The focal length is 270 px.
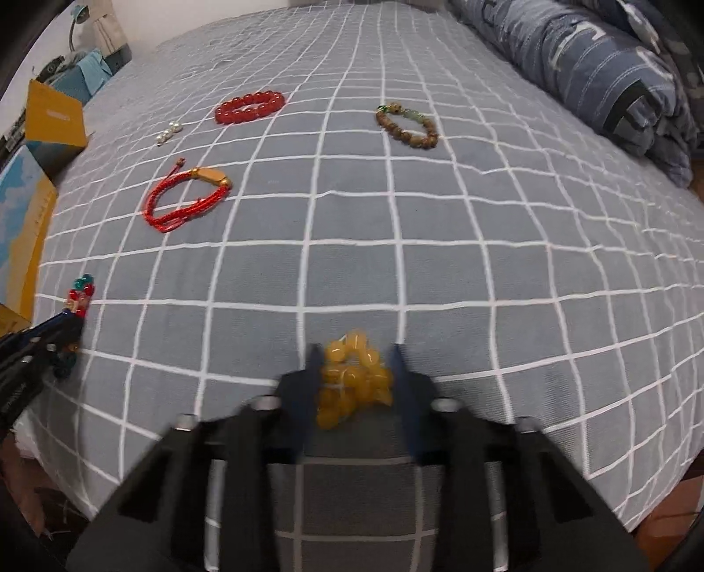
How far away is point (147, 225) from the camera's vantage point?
0.147 meters

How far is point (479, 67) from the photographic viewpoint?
1.153 feet

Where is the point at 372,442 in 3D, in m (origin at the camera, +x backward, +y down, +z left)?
(-0.097, 0.063, -0.005)

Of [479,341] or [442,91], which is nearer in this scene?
[479,341]

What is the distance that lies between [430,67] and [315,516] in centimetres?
51.0

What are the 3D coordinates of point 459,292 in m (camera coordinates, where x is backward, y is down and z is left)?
(-0.130, 0.003, -0.050)

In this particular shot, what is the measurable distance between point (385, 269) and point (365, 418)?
7.2cm

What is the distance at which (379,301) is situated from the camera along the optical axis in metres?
0.128

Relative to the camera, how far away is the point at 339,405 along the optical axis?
4.06 inches

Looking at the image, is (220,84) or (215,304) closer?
(215,304)

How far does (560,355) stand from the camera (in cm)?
11.3

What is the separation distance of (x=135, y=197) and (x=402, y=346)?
0.774 feet

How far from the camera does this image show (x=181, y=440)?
0.057 meters

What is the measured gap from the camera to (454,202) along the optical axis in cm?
15.7

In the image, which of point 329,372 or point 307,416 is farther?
point 329,372

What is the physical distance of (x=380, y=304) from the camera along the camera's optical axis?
0.417ft

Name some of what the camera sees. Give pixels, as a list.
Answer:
- bunched yellow bead bracelet (352,378)
- brown bead bracelet (406,125)

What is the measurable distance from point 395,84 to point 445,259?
0.250m
